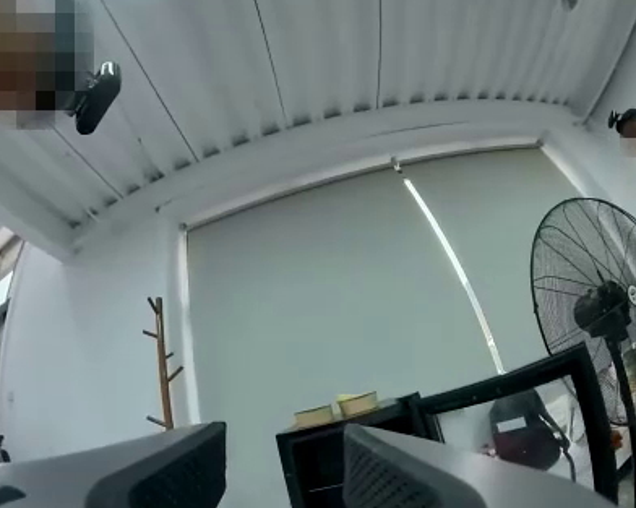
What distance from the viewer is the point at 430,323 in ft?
4.164

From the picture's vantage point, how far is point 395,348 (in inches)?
48.01

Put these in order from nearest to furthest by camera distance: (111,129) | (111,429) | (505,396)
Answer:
(505,396)
(111,429)
(111,129)

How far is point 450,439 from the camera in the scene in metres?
0.400

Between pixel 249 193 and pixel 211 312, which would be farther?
pixel 249 193

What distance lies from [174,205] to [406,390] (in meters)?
1.972

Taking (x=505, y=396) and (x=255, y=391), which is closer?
(x=505, y=396)

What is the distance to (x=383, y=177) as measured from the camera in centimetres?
183.2

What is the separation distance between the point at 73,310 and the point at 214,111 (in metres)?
1.830

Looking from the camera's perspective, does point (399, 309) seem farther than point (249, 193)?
No

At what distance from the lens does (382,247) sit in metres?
1.534

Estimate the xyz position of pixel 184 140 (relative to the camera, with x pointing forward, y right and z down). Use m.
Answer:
(1.585, -0.916, -0.850)

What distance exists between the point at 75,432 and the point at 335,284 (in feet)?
6.744

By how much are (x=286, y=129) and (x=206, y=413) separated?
1.994 meters

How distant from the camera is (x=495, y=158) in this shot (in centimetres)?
188.2

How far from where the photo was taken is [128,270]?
144.4cm

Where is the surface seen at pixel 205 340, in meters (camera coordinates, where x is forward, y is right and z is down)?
(1.326, -0.688, 0.507)

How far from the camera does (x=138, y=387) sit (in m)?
1.022

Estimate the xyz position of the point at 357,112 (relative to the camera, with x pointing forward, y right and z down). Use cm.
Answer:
(181.8, 30.9, -107.3)

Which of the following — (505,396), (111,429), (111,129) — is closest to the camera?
(505,396)

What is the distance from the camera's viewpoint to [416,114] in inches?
71.20

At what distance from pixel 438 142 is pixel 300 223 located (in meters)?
1.255

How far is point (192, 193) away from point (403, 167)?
157.6cm
